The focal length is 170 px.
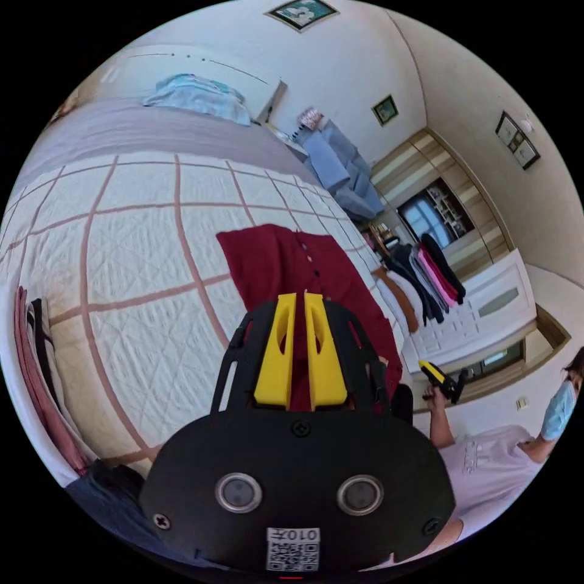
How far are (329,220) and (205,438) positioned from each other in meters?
0.898

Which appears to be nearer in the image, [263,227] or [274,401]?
[274,401]

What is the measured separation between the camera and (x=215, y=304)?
275 mm

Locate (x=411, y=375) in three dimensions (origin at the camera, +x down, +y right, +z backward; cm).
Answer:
(126.8, 193.3, -227.9)

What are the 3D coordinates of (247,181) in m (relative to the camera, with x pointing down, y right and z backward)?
(-0.419, -0.170, -0.514)

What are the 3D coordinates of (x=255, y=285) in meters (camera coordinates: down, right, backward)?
(-0.027, -0.080, -0.338)

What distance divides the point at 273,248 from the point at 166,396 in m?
0.373

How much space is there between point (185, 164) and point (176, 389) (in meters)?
0.587

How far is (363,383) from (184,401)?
9.41 inches

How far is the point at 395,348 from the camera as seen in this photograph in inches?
23.62

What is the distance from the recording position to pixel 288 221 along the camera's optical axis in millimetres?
549

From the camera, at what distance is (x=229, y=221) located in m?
0.377

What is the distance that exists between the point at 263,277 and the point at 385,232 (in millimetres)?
2802

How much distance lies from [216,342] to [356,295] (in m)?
0.482

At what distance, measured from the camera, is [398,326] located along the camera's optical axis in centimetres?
77.7

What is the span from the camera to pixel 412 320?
745 millimetres

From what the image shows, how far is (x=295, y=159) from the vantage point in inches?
41.91

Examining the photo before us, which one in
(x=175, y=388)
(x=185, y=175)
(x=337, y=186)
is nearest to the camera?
(x=175, y=388)

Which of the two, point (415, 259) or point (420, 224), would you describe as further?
point (420, 224)

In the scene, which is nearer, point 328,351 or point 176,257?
point 328,351

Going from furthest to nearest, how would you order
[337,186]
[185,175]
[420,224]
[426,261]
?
[420,224]
[337,186]
[426,261]
[185,175]

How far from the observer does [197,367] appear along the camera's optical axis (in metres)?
0.214

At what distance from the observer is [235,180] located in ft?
1.552
